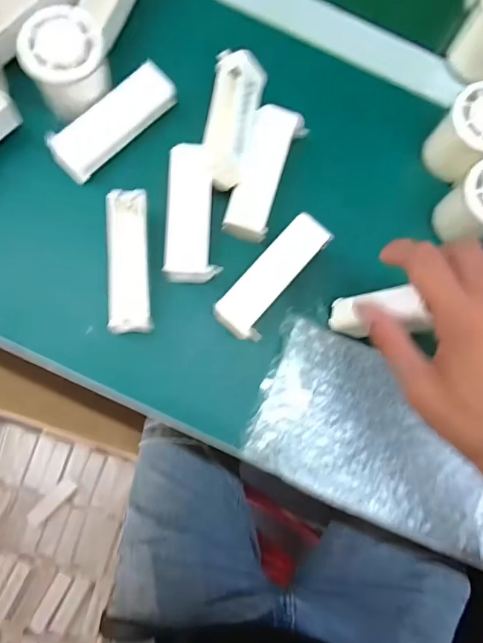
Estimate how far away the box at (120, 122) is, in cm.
35.3
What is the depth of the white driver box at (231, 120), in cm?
35.0
